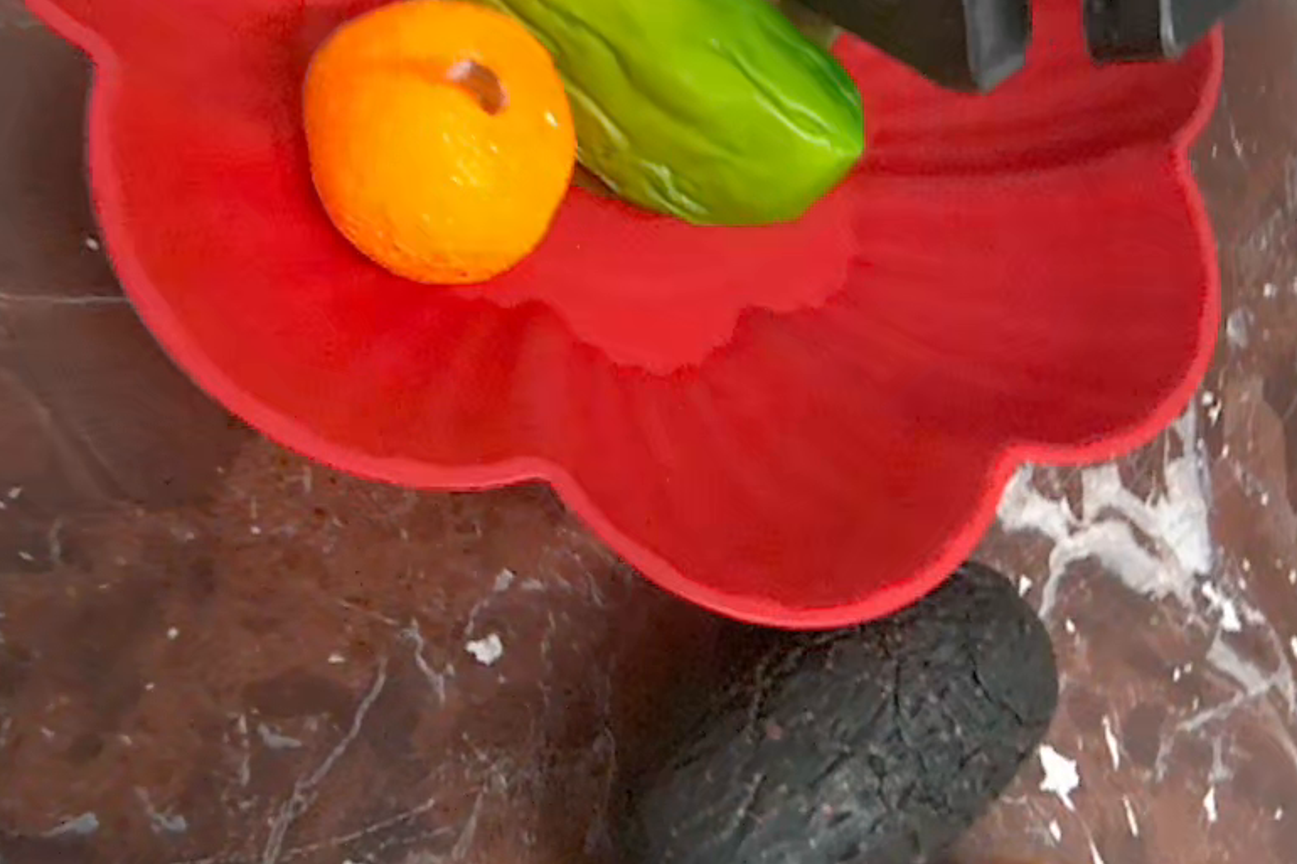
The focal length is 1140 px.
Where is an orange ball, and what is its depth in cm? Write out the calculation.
Pixel: (433, 88)
Edges: (310, 166), (570, 117)
Size in the image = √((570 − 310)² + (166 − 117)²) = 265 px
Real size ≈ 4.7 cm
Depth = focal length × real size / size in the image = 1140 × 4.7 / 265 = 20.2 cm
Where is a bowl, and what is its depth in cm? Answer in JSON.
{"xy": [780, 403], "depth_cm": 23.5}
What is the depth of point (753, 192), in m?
0.222
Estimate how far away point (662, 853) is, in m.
0.175
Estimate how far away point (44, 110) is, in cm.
21.6
